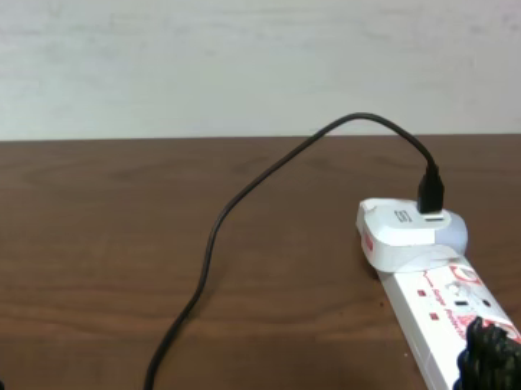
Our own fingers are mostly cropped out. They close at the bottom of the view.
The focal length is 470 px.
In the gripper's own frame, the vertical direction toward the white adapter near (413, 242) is down.
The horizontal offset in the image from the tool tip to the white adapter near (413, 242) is 13.3 cm to the right.
